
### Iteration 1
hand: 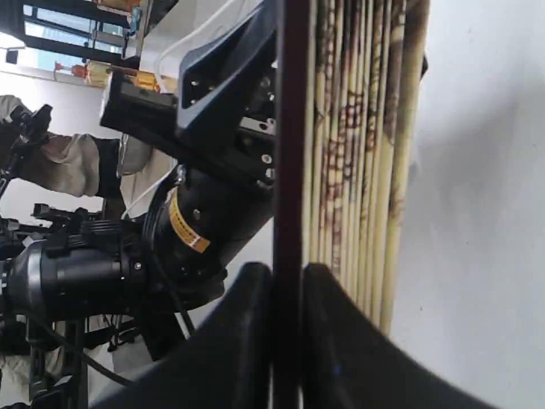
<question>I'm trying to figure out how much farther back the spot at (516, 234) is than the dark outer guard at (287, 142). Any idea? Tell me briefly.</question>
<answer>by 11 centimeters</answer>
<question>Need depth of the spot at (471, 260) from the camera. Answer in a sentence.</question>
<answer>I'd estimate 25 centimeters.</answer>
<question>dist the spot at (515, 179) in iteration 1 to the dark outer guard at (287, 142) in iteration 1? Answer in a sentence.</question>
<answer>That's roughly 16 centimeters.</answer>

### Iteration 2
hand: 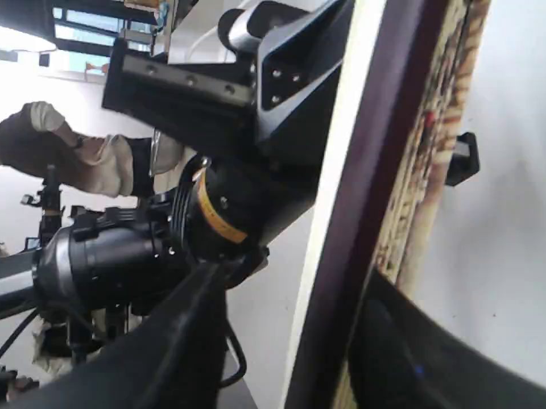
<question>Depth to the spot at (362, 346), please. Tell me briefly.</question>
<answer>Somewhere near 10 centimeters.</answer>
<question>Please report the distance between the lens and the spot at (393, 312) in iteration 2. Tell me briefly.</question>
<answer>Somewhere near 9 centimeters.</answer>
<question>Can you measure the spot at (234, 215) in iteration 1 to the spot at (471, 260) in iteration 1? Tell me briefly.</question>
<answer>Around 12 centimeters, point to point.</answer>

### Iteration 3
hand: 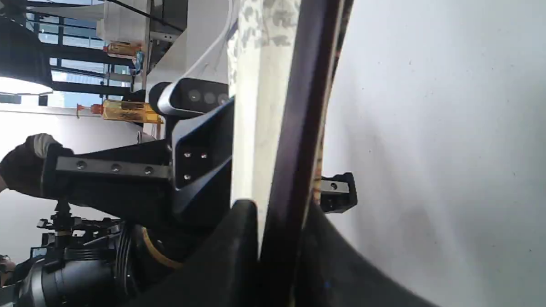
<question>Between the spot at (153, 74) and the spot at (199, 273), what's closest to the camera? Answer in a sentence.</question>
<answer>The spot at (199, 273) is the nearer one.</answer>
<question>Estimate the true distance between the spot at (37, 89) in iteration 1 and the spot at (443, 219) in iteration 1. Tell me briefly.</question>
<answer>Roughly 370 centimeters.</answer>
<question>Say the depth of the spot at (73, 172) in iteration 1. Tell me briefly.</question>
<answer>About 250 centimeters from the camera.</answer>

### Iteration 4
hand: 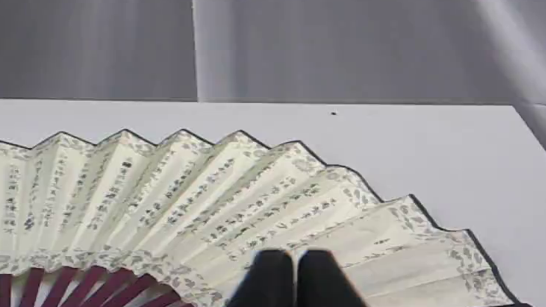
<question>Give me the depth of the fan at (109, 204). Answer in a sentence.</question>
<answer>It's 52 centimeters away.</answer>
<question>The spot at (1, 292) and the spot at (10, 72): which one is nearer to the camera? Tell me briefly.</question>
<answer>Closer: the spot at (1, 292)</answer>
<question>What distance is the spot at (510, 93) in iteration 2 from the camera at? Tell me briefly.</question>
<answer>Somewhere near 24 centimeters.</answer>
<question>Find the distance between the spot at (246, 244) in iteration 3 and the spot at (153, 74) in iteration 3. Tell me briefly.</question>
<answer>Looks like 179 centimeters.</answer>
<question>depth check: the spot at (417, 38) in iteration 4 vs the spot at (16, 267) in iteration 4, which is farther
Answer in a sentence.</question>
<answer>The spot at (417, 38) in iteration 4 is further away.</answer>
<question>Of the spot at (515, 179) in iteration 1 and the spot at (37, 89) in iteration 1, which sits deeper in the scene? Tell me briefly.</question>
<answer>Farther: the spot at (37, 89) in iteration 1</answer>
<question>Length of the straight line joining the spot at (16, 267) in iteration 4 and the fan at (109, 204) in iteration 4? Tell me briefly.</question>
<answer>9 centimeters or so.</answer>
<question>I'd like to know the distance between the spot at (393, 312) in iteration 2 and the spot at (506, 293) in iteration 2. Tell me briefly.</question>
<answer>About 18 centimeters, straight-line.</answer>
